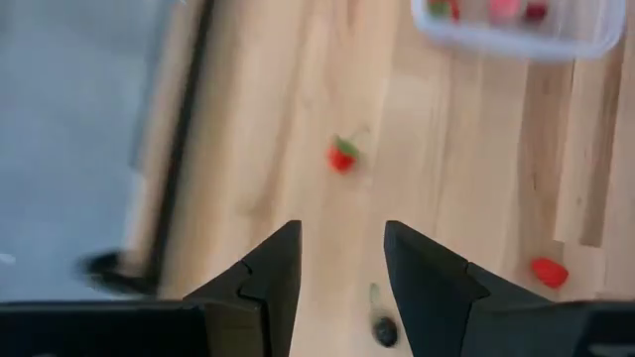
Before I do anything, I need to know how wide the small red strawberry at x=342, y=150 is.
Around 2.9 cm.
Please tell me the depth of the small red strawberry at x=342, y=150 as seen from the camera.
Around 30.8 cm.
